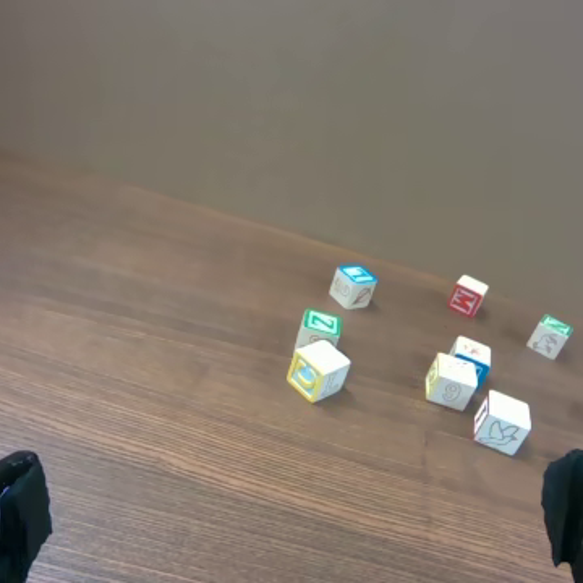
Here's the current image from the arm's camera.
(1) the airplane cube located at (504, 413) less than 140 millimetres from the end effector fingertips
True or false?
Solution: False
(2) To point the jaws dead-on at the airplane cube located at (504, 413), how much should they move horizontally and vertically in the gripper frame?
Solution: 142 millimetres to the right, 171 millimetres down
